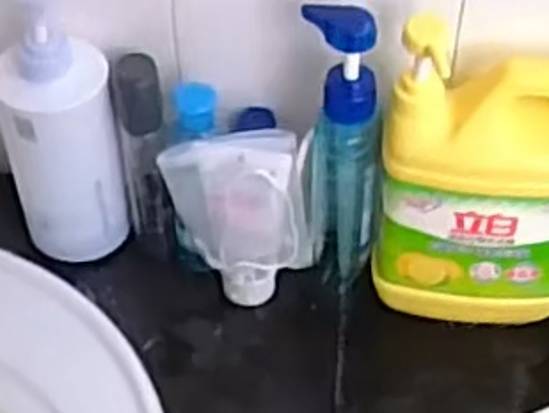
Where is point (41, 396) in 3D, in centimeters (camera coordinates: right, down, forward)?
(-16.4, 13.4, 73.8)

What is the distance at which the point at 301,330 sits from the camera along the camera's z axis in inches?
31.51

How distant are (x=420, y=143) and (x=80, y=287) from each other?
0.993 ft

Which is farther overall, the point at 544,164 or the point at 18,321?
the point at 18,321

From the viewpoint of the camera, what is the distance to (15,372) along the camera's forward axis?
2.469 ft

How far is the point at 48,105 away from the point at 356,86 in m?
0.214

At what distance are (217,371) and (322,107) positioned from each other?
217 mm

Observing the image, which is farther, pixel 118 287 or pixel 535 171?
pixel 118 287

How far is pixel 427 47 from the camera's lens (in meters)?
0.627

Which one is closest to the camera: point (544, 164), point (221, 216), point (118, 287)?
point (544, 164)

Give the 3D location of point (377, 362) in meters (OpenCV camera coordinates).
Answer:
(0.077, 0.117, 0.774)

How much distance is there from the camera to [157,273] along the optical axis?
0.840 metres

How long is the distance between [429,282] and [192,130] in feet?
0.659

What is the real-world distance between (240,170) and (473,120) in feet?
0.535

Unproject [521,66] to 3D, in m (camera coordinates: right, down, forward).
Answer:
(0.155, -0.088, 0.650)

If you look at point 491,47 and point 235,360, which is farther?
point 235,360

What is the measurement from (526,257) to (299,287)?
0.188 metres

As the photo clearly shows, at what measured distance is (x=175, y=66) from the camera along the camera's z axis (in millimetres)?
768

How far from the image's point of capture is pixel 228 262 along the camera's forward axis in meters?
0.767

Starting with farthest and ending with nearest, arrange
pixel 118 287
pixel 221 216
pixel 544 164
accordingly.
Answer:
pixel 118 287, pixel 221 216, pixel 544 164

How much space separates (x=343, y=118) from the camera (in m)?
0.694

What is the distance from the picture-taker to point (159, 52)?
765 millimetres

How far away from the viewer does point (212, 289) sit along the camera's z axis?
32.63 inches
